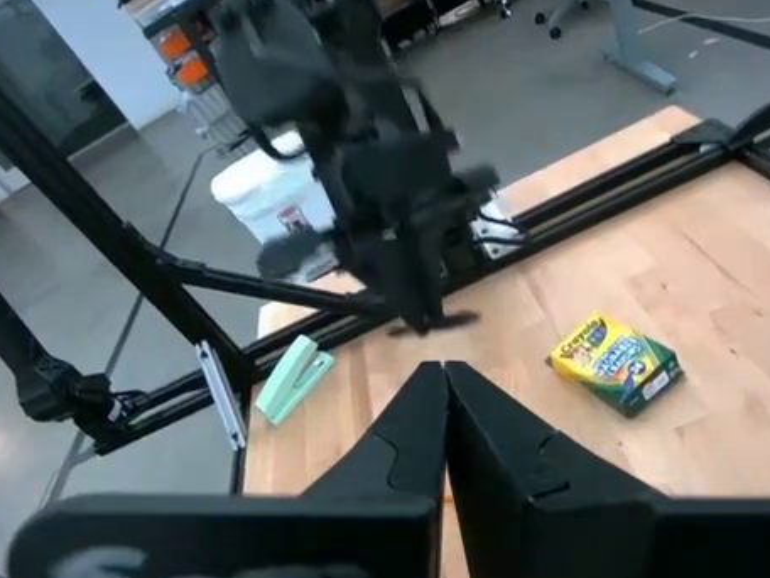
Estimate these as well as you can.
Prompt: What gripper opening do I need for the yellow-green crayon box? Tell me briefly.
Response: The width across the yellow-green crayon box works out to 9.9 cm.

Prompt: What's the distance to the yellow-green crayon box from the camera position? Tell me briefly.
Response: The estimated depth of the yellow-green crayon box from the camera is 51.8 cm.

